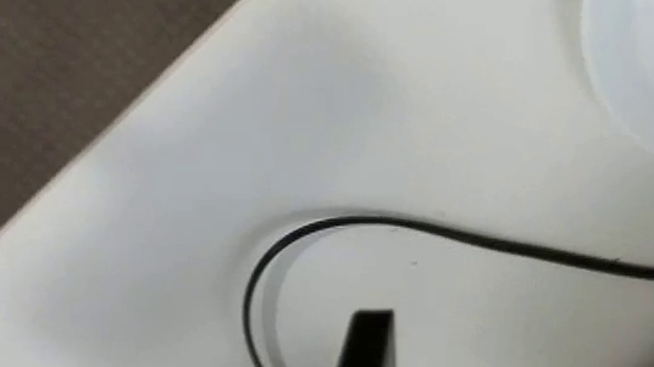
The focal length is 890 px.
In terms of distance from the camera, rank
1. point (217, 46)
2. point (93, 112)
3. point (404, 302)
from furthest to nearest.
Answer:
point (93, 112)
point (404, 302)
point (217, 46)

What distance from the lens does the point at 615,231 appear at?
501 millimetres

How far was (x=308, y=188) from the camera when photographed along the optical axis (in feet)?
1.638

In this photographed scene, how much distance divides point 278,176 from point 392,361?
352 mm

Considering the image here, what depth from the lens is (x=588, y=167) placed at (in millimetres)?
488

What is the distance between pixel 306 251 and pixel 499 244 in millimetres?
110

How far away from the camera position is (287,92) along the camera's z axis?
480 mm

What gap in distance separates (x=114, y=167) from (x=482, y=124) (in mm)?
197

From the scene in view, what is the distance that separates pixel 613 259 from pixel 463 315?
95mm

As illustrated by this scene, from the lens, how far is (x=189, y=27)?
1288mm

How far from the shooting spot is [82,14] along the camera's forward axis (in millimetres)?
1279

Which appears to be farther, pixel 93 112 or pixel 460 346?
pixel 93 112

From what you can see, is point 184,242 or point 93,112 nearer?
point 184,242

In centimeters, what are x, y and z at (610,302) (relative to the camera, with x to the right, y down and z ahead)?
(17.1, 7.2, 51.9)

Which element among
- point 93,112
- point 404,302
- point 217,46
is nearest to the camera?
point 217,46

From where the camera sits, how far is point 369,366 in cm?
13.4

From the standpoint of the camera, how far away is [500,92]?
47.5cm

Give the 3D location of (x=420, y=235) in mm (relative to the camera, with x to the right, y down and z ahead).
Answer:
(53, 30, 508)

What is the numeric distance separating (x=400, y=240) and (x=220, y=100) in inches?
4.90

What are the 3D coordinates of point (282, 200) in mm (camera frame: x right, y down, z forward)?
(-23, 10, 502)

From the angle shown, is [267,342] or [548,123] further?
[267,342]

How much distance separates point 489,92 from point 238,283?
17.9 centimetres

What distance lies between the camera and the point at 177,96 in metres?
0.484
